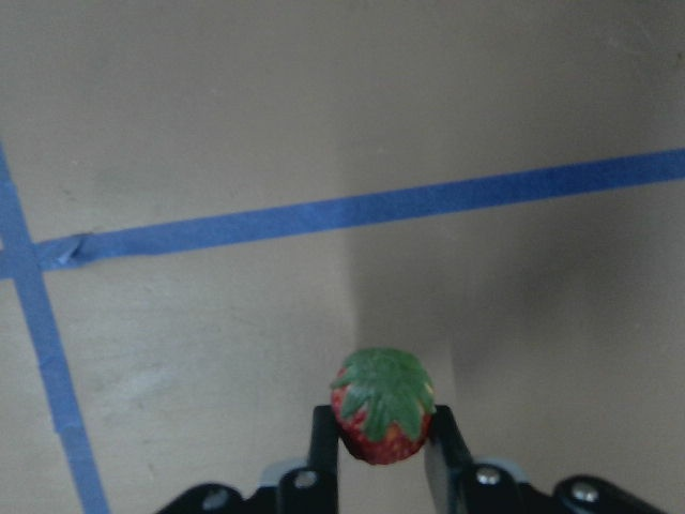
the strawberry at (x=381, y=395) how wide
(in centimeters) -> Looks like 2.7cm.
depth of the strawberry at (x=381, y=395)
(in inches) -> 5.1in or so.
